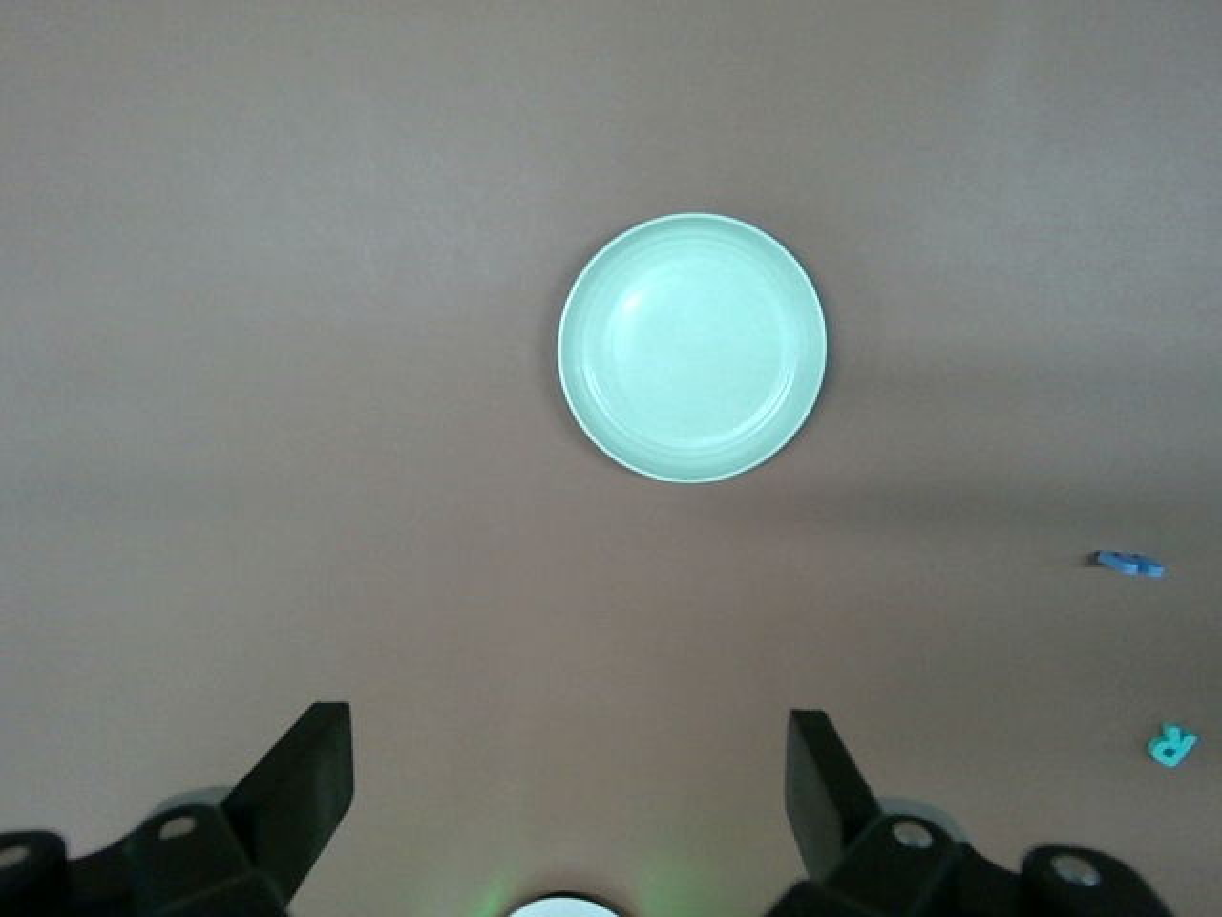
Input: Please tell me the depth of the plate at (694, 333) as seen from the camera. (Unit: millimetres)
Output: I'd estimate 569 mm.
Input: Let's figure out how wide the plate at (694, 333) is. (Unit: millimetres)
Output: roughly 200 mm
